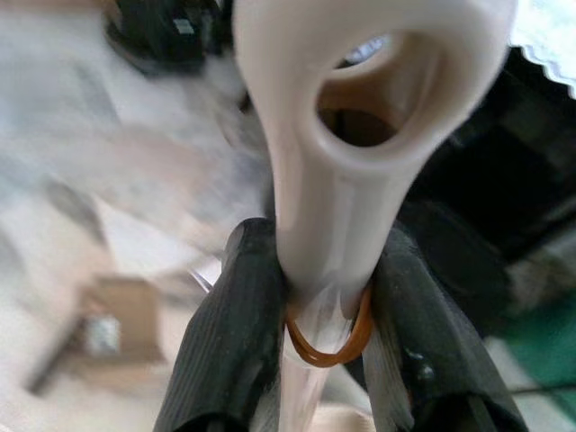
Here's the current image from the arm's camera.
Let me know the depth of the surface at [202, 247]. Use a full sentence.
The image puts the surface at [202, 247] at a depth of 93.2 centimeters.
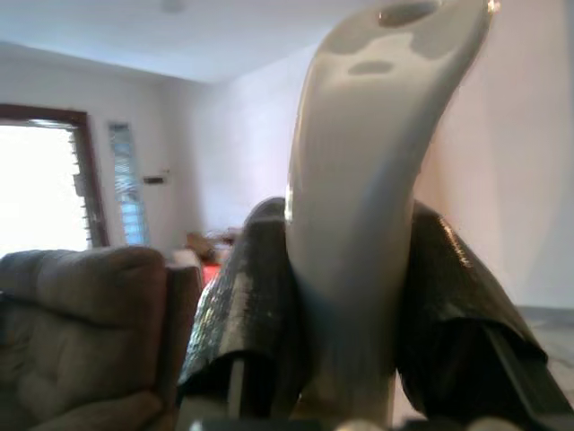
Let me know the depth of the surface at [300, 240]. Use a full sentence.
The image puts the surface at [300, 240] at a depth of 6.1 centimeters.
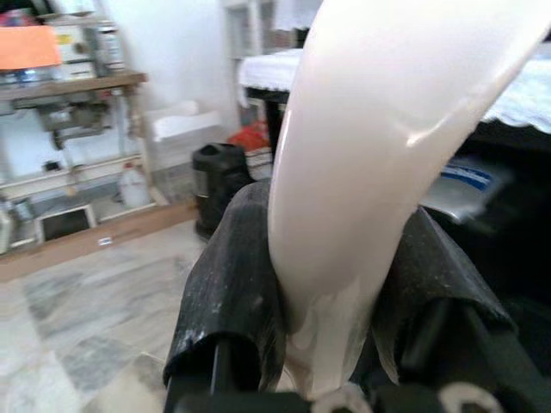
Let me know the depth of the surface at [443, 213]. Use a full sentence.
The image puts the surface at [443, 213] at a depth of 73.6 centimeters.
